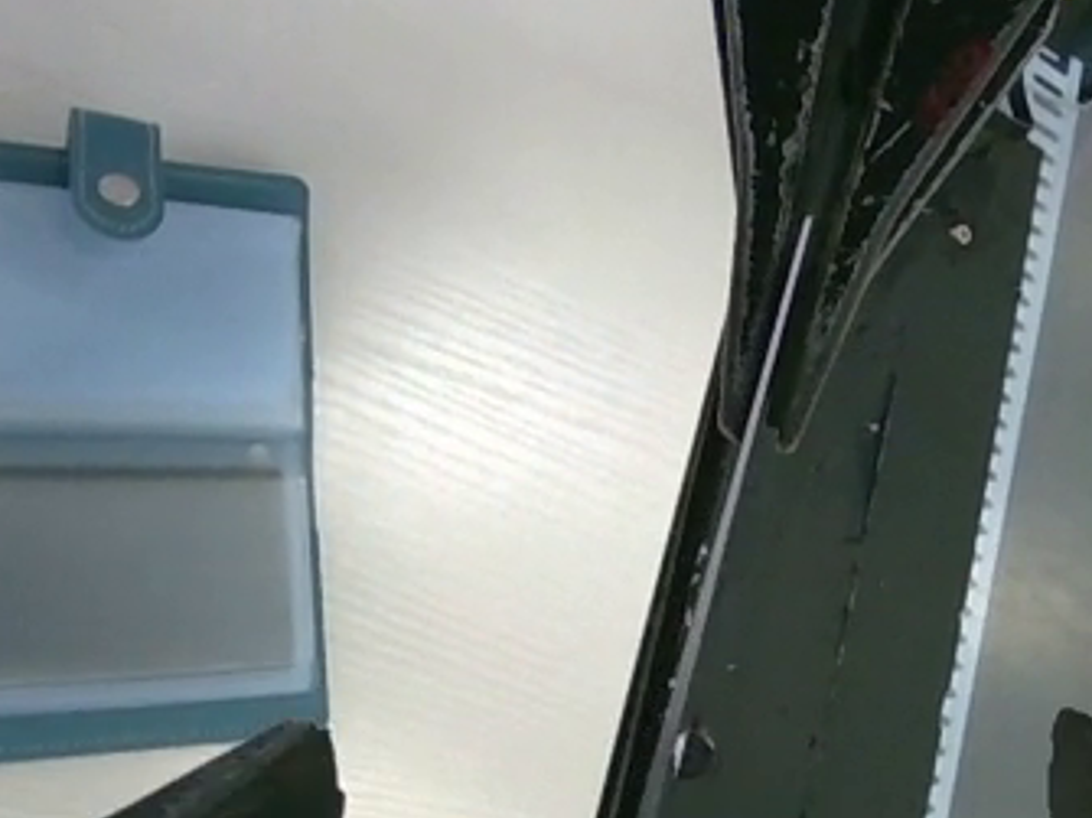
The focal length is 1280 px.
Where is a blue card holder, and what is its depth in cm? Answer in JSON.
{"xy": [99, 301], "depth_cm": 33.2}
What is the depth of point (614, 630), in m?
0.417
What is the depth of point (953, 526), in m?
0.487
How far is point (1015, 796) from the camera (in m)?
0.499
